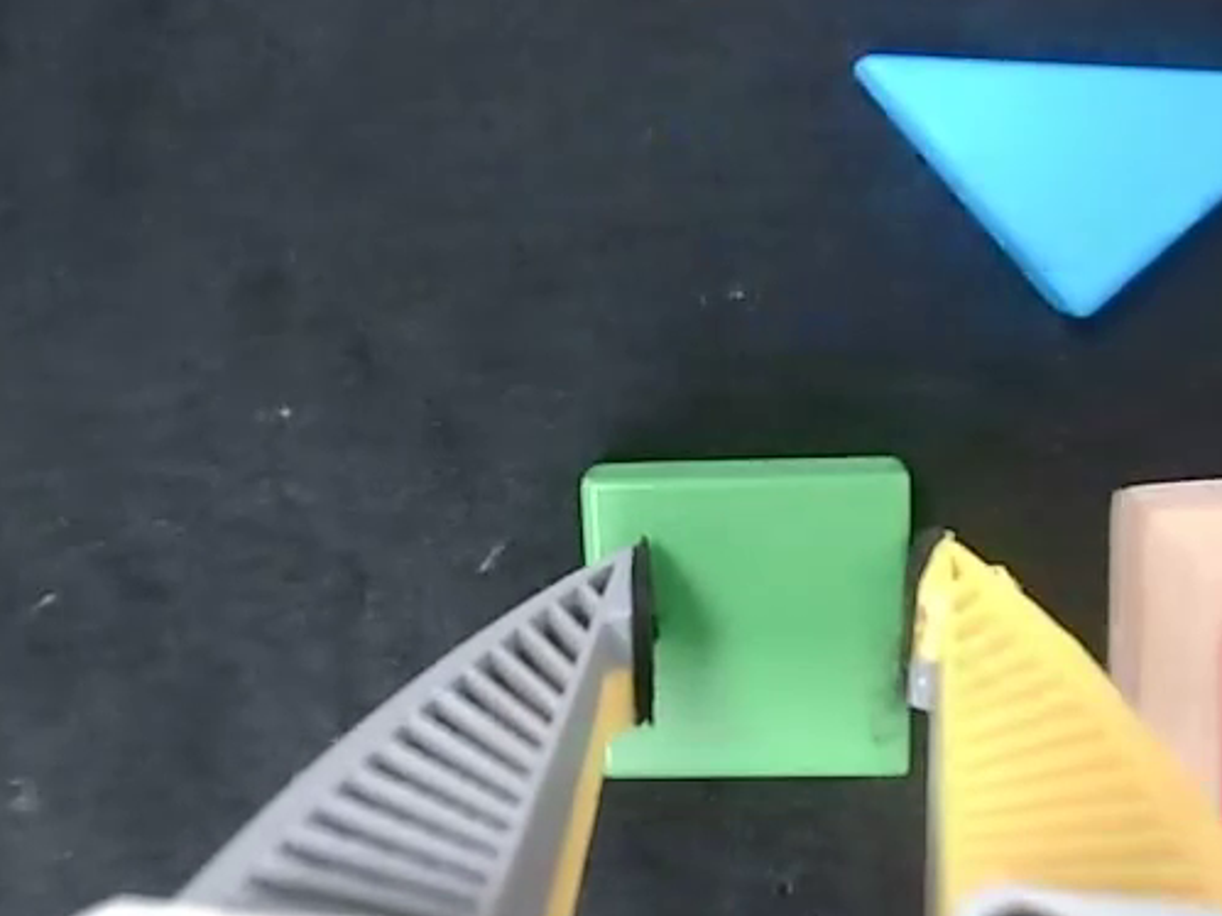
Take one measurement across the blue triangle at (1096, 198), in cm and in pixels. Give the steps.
True span ≈ 2.4 cm
Opposite edges: (1091, 315), (1103, 66)
Apparent span = √((1103 - 1091)² + (315 - 66)²) = 249 px
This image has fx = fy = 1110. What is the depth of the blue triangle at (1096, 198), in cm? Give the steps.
Depth = focal length × true span / apparent span = 1110 × 2.4 / 249 = 10.7 cm
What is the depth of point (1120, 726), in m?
0.096
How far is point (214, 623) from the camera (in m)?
0.127
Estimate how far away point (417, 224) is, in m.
0.117
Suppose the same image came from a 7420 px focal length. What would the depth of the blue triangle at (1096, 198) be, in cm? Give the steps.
Depth = focal length × true span / apparent span = 7420 × 2.4 / 249 = 71.5 cm
